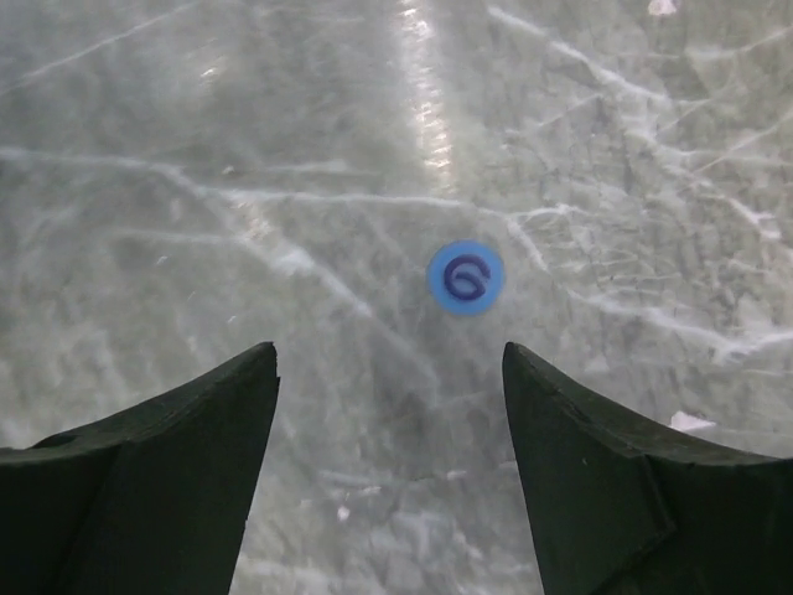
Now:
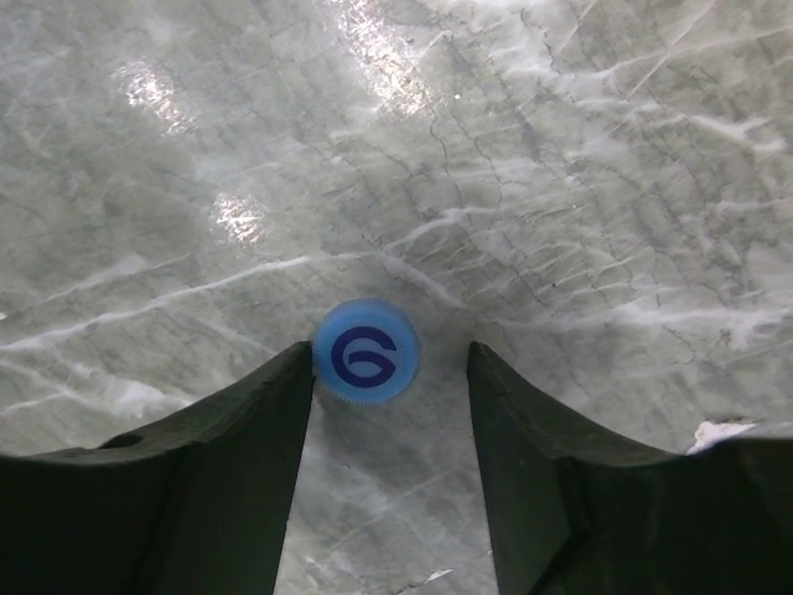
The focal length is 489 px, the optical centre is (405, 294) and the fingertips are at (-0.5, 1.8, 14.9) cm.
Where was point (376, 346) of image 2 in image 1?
[478, 272]
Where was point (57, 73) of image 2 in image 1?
[349, 29]
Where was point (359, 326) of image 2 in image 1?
[473, 254]
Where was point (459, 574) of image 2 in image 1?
[470, 478]
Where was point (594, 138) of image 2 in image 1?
[667, 191]
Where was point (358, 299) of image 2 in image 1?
[480, 242]
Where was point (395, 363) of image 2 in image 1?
[486, 288]
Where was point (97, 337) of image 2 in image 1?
[288, 207]
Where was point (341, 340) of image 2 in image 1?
[457, 260]
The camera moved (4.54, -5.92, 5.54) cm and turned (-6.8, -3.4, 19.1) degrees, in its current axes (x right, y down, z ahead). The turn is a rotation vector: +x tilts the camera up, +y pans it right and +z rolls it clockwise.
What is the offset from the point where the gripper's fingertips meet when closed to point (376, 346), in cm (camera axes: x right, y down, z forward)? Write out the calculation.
In image 1: (478, 272)
Lens distortion: small
Corrected for the turn = (478, 272) rotated by (6.8, 3.4, -19.1) degrees = (488, 185)
Shift in y = 185 - 346 = -161 px
Pixels from centre = 185 - 294 = -109 px
Depth = (focal length × move down - pixels from centre × move ahead) / shift = (489 × (-5.92) - (-109) × 5.54) / (-161) = (-2894.88 - (-603.86)) / (-161) = -2291.02 / (-161) = 14.2 cm
Right of the camera = (x - centre x) × depth / focal length = (376 - 405) × 14.2 / 489 = -0.8 cm
Down from the camera = (y - centre y) × depth / focal length = (346 - 294) × 14.2 / 489 = 1.5 cm
From the fingertips = (right, down, depth) - fingertips = (-0.8, 1.5, 14.2) - (-0.5, 1.8, 14.9) = (-0.3, -0.3, -0.7) cm
Between the fingers? yes
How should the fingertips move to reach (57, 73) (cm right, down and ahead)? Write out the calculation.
In image 1: (349, 29)
Lens distortion: small
Corrected for the turn = (349, 29) rotated by (6.8, 3.4, -19.1) degrees = (276, -16)
Shift in x = 276 - 57 = 219 px
Pixels from centre = 276 - 405 = -129 px
Depth = (focal length × move right - pixels from centre × move ahead) / shift = (489 × 4.54 - (-129) × 5.54) / 219 = (2220.06 - (-714.66)) / 219 = 2934.72 / 219 = 13.4 cm
Right of the camera ≈ -9.7 cm
Down from the camera ≈ -6.1 cm
From the fingertips = (right, down, depth) - fingertips = (-9.7, -6.1, 13.4) - (-0.5, 1.8, 14.9) = (-9.2, -7.9, -1.5) cm
Between the fingers? no
